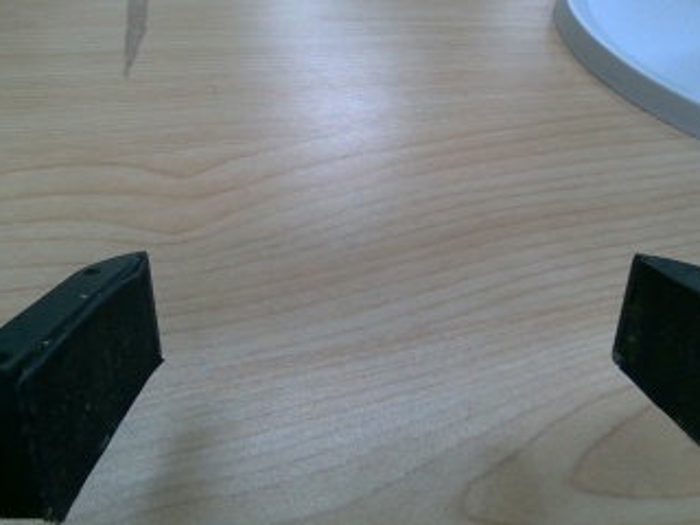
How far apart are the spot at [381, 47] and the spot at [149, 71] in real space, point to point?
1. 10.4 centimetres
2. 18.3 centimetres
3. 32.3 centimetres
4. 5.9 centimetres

1

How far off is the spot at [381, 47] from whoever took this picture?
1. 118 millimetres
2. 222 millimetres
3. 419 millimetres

2

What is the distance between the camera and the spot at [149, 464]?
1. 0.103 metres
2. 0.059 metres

1

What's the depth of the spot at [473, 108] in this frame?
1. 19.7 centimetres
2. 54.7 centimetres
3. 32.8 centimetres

1

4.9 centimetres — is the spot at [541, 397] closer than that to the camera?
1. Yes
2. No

2

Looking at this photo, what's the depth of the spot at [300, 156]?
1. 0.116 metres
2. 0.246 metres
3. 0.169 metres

3

